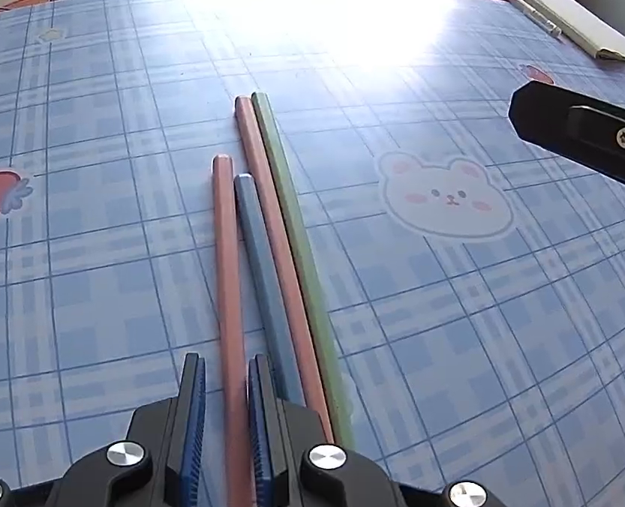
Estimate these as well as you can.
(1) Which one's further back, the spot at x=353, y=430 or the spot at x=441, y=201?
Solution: The spot at x=441, y=201
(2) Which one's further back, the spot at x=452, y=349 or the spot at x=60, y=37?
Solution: The spot at x=60, y=37
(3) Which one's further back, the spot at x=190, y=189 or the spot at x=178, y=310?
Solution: The spot at x=190, y=189
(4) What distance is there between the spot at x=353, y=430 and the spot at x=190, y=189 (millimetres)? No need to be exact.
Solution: 104 millimeters
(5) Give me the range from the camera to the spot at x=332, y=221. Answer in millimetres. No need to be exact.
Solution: 173 millimeters
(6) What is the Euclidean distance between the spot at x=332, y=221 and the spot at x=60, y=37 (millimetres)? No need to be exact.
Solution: 194 millimeters
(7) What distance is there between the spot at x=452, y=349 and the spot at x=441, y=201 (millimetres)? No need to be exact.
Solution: 68 millimeters
